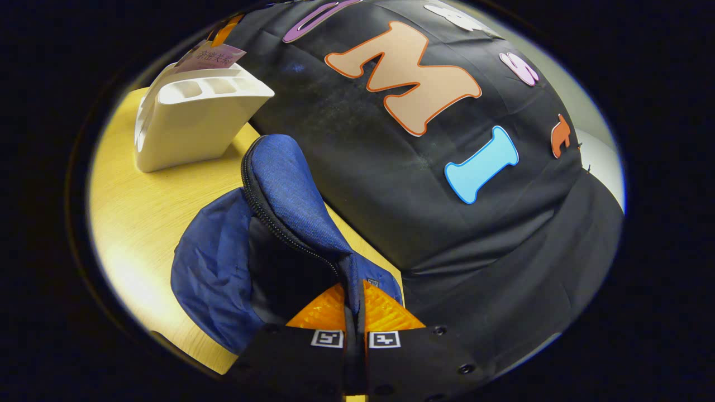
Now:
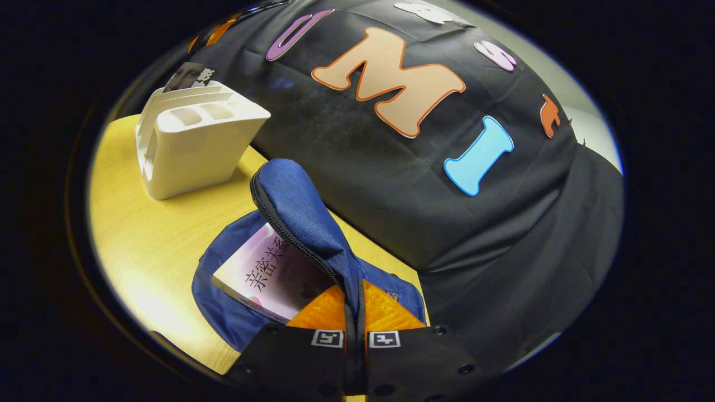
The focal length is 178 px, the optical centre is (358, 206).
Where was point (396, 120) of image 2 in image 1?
[404, 116]
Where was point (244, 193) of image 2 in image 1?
[233, 171]
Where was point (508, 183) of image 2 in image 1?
[506, 196]
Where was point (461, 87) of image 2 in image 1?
[477, 93]
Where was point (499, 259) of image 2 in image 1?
[484, 270]
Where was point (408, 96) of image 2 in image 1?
[421, 93]
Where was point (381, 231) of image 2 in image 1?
[369, 227]
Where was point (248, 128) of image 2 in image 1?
[249, 105]
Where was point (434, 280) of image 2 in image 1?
[416, 282]
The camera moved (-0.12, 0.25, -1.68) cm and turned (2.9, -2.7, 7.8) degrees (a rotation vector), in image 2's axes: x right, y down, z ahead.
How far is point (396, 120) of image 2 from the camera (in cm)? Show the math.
Match in image 1: (404, 116)
Lens distortion: too large to triangulate
Depth ≈ 40.6 cm
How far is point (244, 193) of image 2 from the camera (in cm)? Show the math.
Match in image 1: (233, 171)
Lens distortion: too large to triangulate
Depth ≈ 32.6 cm
